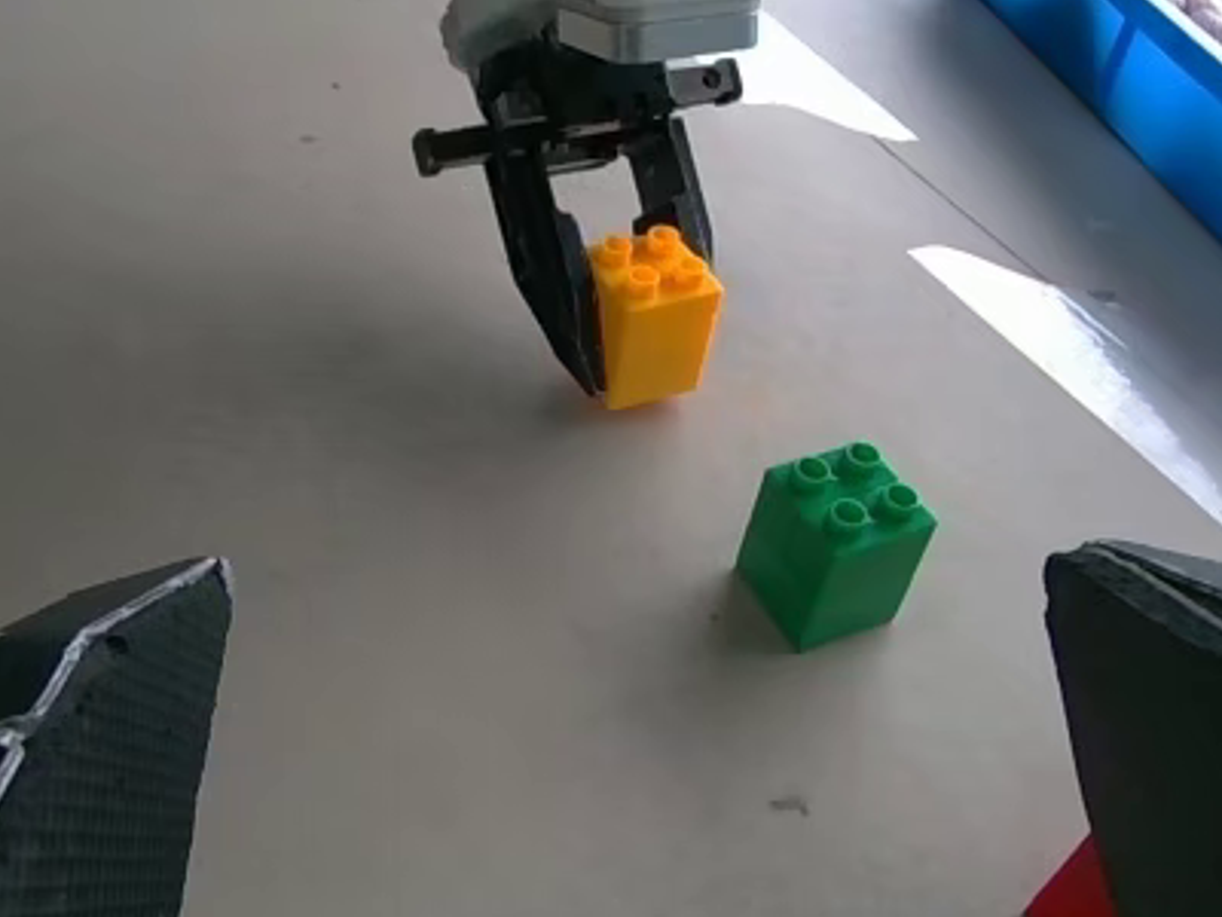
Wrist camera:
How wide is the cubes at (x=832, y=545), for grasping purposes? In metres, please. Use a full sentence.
Edge to edge, the cubes at (x=832, y=545) spans 0.048 metres.
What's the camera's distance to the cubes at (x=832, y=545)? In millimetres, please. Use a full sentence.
The depth of the cubes at (x=832, y=545) is 275 millimetres.
